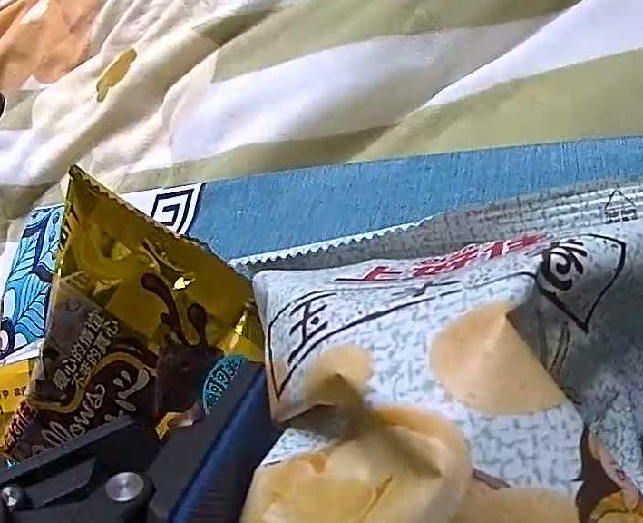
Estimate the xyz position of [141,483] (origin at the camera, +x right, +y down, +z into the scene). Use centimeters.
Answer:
(-3.0, 3.4, 8.0)

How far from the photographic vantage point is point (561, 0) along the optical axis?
29.7 centimetres

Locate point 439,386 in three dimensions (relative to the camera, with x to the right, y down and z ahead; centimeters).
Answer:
(1.5, 1.6, 6.9)

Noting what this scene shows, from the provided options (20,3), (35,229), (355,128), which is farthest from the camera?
(20,3)

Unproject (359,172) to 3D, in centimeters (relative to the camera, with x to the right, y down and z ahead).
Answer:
(1.1, -2.7, 17.1)

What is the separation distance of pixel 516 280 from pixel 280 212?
0.110 m

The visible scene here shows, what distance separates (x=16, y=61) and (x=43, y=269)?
0.523 m

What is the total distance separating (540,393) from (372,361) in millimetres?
24

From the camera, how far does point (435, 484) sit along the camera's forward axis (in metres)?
0.063

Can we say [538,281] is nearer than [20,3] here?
Yes

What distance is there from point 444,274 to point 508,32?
0.282 meters

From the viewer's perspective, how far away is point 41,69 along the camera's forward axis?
0.588m

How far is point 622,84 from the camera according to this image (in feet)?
0.861

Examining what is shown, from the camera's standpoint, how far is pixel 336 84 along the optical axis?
375mm

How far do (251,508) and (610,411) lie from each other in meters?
0.064

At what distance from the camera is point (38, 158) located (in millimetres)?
557

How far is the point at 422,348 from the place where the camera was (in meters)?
0.075

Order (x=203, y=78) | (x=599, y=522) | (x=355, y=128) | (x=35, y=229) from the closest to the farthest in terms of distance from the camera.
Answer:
1. (x=599, y=522)
2. (x=35, y=229)
3. (x=355, y=128)
4. (x=203, y=78)

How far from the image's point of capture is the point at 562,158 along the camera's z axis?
0.139 metres

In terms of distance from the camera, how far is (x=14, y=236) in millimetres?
592

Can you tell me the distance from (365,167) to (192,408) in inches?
3.49

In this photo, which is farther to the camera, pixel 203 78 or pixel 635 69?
pixel 203 78

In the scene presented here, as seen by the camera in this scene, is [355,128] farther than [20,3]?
No
